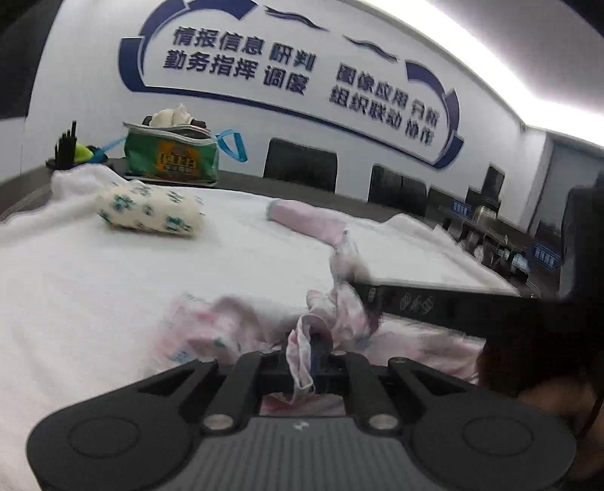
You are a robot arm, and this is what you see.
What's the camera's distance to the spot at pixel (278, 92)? 2.24 m.
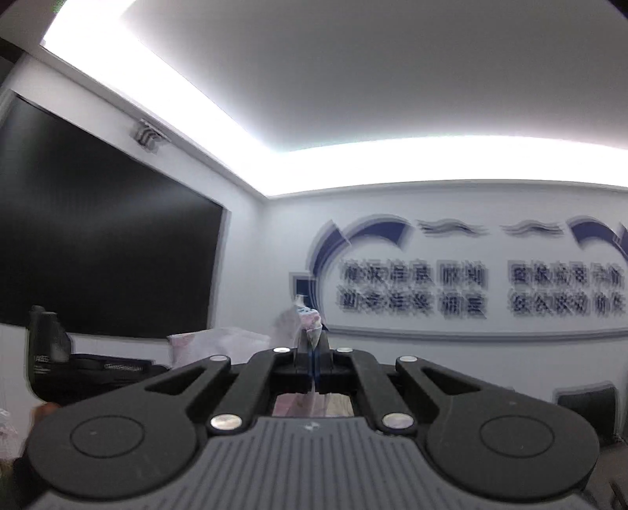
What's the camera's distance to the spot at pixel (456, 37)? 1.24 m.
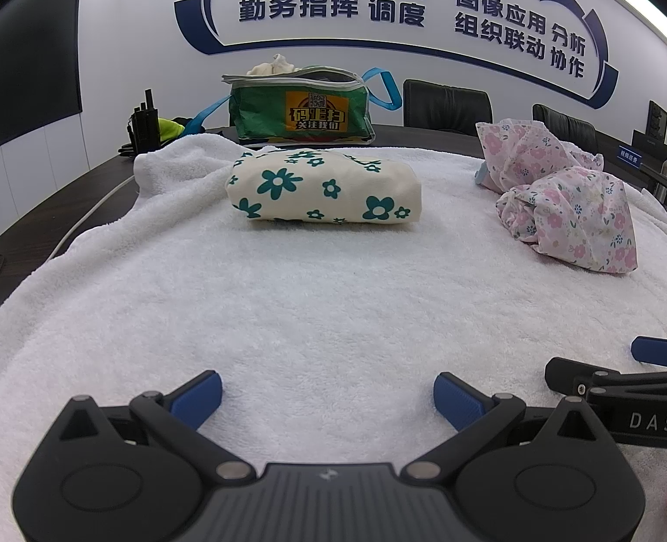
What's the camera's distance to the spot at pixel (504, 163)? 0.35 m.
